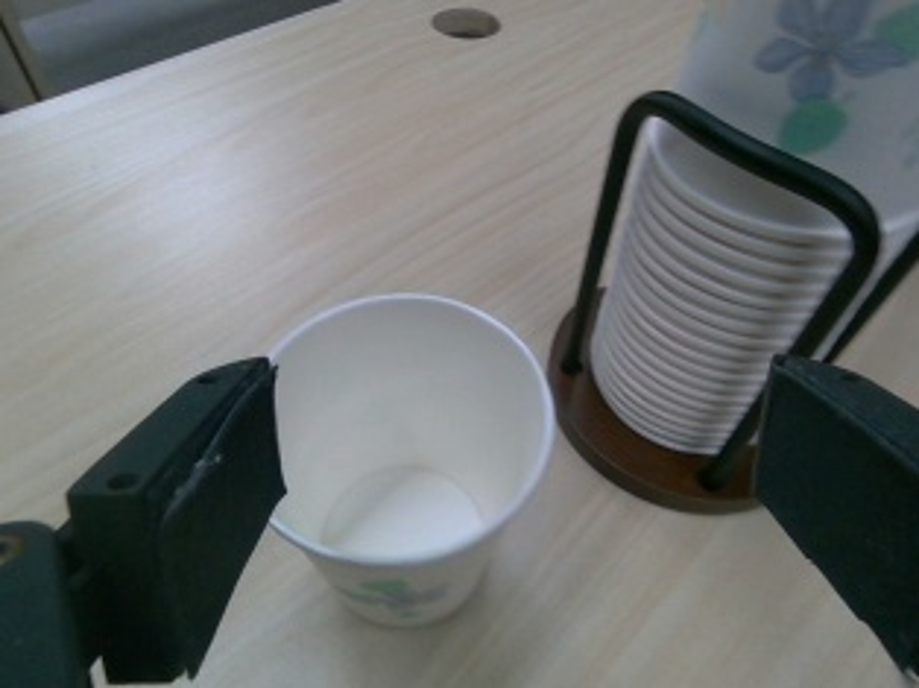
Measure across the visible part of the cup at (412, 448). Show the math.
Actual size ≈ 9.6 cm
Edges: (410, 625), (415, 294)
Size in the image = sqrt((415 - 410)^2 + (625 - 294)^2) = 331 px
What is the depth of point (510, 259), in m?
0.298
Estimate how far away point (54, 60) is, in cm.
140.0
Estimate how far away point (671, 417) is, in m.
0.212
